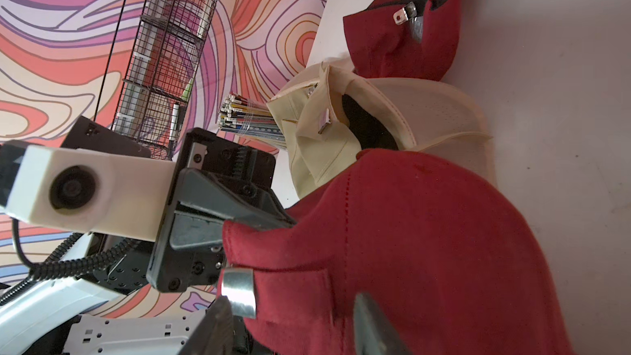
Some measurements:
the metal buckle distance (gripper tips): 31 millimetres.
